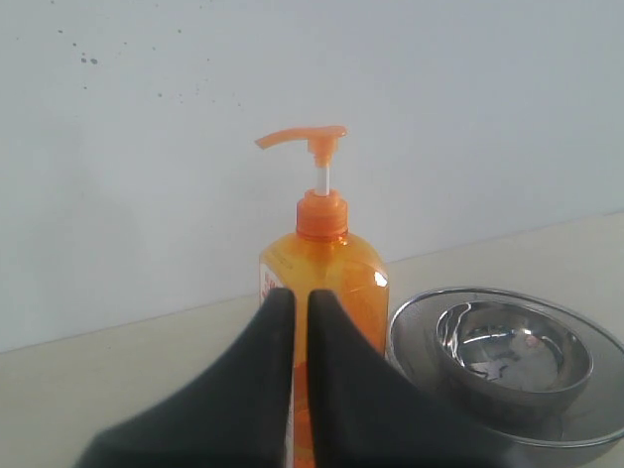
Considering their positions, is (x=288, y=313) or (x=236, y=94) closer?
(x=288, y=313)

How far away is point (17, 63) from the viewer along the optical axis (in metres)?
0.466

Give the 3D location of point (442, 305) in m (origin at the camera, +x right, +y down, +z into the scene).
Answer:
(0.138, 0.076, 0.522)

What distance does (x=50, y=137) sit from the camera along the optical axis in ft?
1.643

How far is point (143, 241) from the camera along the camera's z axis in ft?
1.909

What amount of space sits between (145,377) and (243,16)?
1.324 ft

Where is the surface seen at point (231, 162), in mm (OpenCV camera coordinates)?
(-98, -87, 588)

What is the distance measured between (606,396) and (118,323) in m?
0.527

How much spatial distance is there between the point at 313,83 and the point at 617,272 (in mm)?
525

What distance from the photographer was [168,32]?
19.92 inches

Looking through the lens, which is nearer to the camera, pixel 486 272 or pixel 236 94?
pixel 236 94

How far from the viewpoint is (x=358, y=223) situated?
70.7 cm

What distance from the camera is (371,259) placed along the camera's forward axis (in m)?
0.333

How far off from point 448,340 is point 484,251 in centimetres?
35.1

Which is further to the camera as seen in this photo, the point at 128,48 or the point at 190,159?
the point at 190,159

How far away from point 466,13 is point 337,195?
0.453 m

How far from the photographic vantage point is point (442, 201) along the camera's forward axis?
75.9 centimetres

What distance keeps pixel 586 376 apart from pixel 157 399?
39.5 cm

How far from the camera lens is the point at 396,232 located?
74.5 centimetres

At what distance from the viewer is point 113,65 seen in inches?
19.63

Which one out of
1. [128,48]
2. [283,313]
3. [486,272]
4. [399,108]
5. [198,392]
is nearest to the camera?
[198,392]

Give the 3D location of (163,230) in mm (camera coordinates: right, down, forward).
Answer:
(-179, -4, 586)

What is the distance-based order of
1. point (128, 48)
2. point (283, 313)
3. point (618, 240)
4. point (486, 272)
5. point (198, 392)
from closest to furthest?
point (198, 392), point (283, 313), point (128, 48), point (486, 272), point (618, 240)
